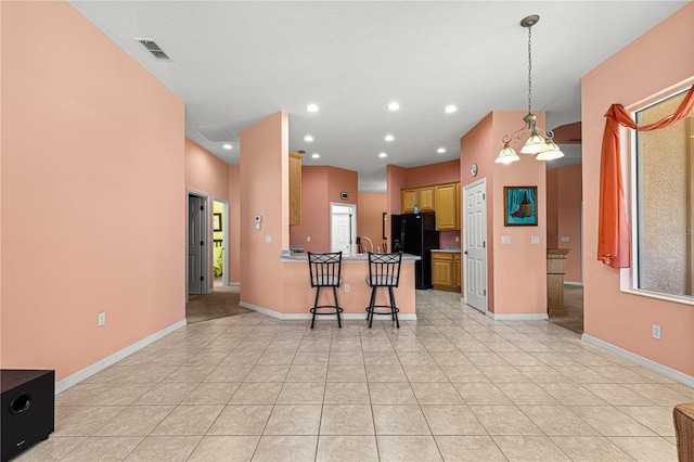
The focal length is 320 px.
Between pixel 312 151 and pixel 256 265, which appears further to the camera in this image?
pixel 312 151

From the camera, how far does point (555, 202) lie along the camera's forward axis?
7.88 meters

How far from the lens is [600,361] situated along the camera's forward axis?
2967 millimetres

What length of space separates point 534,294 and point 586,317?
0.93 meters

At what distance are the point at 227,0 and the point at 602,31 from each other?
3.19m

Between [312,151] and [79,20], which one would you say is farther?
[312,151]

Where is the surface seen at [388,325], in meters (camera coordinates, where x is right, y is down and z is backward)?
(0.55, 1.26, -4.21)

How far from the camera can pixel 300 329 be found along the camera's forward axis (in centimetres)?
408

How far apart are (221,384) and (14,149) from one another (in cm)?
216

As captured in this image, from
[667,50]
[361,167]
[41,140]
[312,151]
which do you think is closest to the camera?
[41,140]

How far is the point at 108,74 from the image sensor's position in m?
2.91

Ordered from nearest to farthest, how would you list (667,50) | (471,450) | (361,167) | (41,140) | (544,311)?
(471,450), (41,140), (667,50), (544,311), (361,167)

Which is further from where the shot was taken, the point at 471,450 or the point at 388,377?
the point at 388,377

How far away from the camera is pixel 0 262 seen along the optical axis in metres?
1.99

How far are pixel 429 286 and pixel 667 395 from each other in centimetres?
501

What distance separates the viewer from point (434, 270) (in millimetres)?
7273

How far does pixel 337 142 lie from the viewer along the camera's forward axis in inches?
234

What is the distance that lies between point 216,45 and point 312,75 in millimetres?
1004

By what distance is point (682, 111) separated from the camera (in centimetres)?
245

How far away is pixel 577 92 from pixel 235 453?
16.5 feet

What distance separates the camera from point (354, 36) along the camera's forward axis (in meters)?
2.83

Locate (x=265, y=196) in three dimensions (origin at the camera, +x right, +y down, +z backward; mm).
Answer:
(-1246, -520, -4832)

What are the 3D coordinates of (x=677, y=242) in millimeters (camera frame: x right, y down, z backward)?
(2958, 102, -2844)
